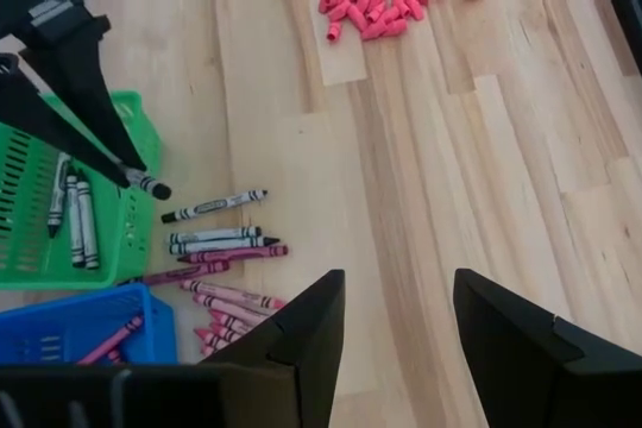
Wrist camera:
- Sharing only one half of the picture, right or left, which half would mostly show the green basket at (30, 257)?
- left
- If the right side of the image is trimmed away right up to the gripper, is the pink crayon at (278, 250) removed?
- no
